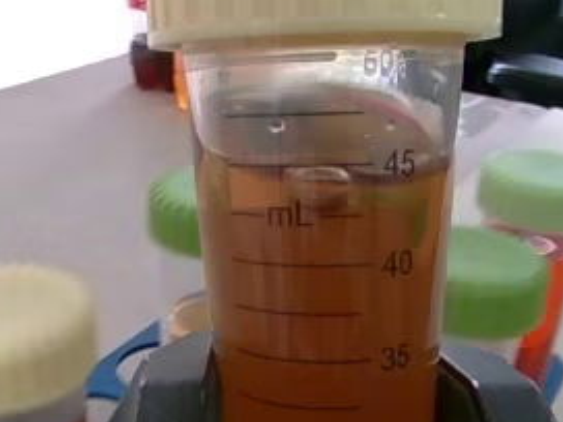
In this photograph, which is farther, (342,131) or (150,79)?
(150,79)

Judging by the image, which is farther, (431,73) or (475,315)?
(475,315)

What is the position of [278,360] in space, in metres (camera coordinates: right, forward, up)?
(0.000, 0.079, -0.015)

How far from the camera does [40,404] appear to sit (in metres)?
0.141

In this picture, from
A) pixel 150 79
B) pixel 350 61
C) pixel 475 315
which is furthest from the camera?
pixel 150 79

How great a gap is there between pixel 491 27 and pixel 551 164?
6.69 inches

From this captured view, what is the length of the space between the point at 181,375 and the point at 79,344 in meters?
0.072

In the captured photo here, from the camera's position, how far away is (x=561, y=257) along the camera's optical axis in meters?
0.231

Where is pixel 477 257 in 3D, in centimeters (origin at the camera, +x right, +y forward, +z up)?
(4.2, 17.7, -1.0)

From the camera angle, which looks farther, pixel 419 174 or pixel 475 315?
pixel 475 315

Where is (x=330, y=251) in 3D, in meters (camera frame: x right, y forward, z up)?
(0.004, 0.076, -0.004)

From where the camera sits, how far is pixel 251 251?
79 millimetres

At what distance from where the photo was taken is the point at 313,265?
0.076m

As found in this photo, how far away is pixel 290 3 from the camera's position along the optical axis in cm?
7.0

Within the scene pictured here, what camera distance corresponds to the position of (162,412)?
0.075m

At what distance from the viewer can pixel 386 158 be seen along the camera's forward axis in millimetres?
75

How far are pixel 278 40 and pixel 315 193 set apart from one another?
1.4 centimetres

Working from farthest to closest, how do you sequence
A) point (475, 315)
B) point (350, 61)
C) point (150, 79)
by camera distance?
point (150, 79) > point (475, 315) > point (350, 61)

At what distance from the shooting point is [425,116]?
77 millimetres

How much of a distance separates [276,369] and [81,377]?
0.258 feet

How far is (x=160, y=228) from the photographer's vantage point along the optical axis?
0.203 meters
